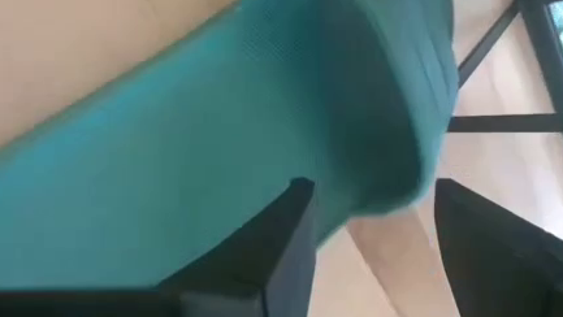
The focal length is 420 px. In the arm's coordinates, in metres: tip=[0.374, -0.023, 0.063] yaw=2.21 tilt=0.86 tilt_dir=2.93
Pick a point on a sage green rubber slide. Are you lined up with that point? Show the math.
Sage green rubber slide: pixel (301, 90)
Where the gripper would land if lowered vertically: (247, 197)
Gap right in the image ≈ 0.021 m
Gap up in the image ≈ 0.045 m
Image right, in the arm's axes = (cos(yaw), sin(yaw)) = (cos(2.21), sin(2.21)) = (-0.597, 0.803)
Image up, in the arm's axes = (-sin(yaw), cos(yaw)) = (-0.803, -0.597)
Move = gap right · image right + gap up · image up = 0.021 · (-0.597, 0.803) + 0.045 · (-0.803, -0.597) = (-0.049, -0.010) m
Target = tip + move = (0.374, -0.023) + (-0.049, -0.010) = (0.325, -0.033) m
Distance to move = √((-0.049)² + (-0.010)²) = 0.050 m
Lined up (within 0.02 m)? 0.050 ≥ 0.02, so no
